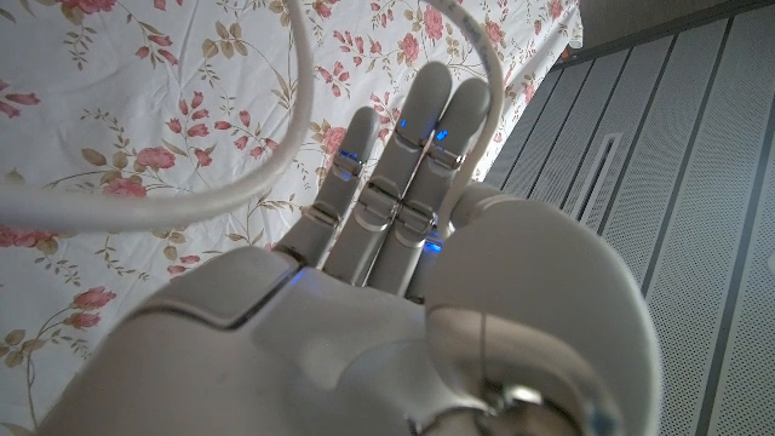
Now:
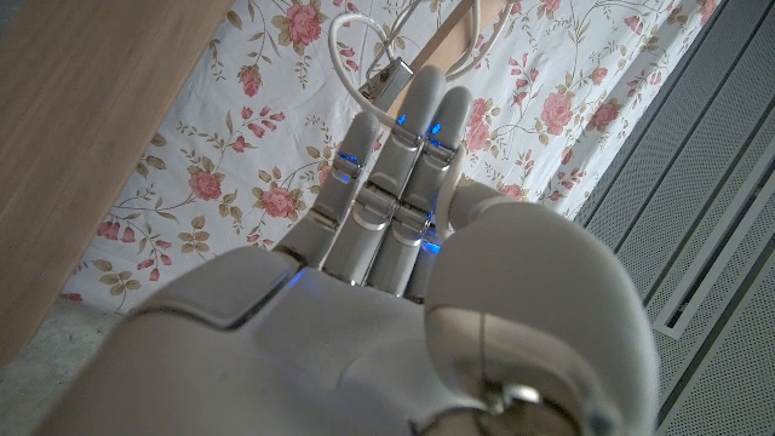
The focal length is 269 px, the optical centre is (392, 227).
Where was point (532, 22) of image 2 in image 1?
[392, 65]
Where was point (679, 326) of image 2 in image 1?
hidden
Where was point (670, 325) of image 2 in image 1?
hidden
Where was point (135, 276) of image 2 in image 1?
out of view
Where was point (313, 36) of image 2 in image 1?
[99, 6]
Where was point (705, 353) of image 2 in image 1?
hidden
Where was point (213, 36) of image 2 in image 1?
out of view
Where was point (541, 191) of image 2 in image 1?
hidden
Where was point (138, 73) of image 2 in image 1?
out of view
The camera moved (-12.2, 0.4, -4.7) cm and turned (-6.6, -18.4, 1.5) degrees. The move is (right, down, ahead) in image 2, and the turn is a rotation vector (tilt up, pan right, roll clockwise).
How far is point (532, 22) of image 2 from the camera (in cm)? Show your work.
Match in image 1: (392, 65)
Lens distortion: small, but non-square pixels can throw off triangulation
Estimated depth ≈ 56.0 cm
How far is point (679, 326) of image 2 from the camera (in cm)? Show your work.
Match in image 1: hidden, so can't triangulate
Estimated depth ≈ 96.3 cm
